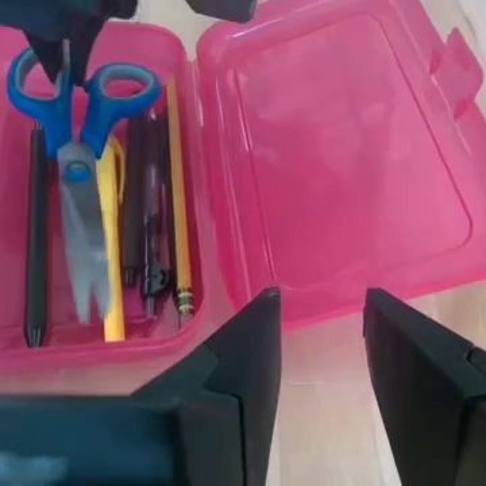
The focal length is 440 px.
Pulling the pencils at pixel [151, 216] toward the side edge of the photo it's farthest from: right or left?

Right.

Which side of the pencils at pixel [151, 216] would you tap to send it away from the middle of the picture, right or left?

Right.

